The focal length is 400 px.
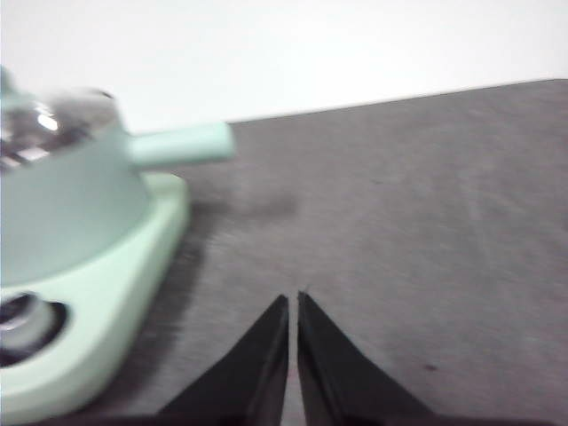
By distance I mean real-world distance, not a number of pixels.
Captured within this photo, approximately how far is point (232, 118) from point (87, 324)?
0.538 m

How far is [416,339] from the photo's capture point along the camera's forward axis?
0.263 meters

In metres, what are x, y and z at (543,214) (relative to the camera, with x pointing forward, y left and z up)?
(0.360, -0.226, -0.002)

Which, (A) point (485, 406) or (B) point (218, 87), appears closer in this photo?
(A) point (485, 406)

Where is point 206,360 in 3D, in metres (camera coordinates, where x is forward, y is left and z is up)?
(0.273, 0.058, -0.102)

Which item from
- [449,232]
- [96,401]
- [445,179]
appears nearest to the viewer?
[96,401]

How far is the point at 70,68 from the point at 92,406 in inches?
24.77

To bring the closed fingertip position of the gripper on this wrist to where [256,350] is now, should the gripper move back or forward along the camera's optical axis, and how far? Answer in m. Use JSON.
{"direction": "back", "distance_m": 0.036}

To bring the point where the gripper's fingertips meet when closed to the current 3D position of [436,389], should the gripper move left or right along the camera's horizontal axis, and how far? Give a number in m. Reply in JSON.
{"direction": "right", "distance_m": 0.083}

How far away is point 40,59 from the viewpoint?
2.255ft

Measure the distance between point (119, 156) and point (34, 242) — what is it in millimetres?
82

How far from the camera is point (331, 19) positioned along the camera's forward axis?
0.635 metres

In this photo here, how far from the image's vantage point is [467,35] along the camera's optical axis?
0.640 metres

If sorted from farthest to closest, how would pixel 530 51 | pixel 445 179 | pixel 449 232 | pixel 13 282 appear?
pixel 530 51 → pixel 445 179 → pixel 449 232 → pixel 13 282

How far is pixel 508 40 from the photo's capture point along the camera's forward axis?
641 mm

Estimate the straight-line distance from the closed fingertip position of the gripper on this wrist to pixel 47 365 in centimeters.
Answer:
17.2

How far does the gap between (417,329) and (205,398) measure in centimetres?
22.8

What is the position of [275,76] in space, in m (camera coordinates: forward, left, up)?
(0.683, 0.027, 0.230)

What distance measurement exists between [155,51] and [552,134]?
0.602m

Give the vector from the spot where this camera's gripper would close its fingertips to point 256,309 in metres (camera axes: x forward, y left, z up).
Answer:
(0.185, 0.027, -0.046)

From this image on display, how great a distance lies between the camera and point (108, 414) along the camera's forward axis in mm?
249

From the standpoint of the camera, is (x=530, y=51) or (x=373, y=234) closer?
(x=373, y=234)

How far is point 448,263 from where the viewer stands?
0.322 meters

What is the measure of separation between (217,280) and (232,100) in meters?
0.447

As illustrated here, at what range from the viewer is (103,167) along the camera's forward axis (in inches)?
11.35

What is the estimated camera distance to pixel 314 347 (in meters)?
0.089
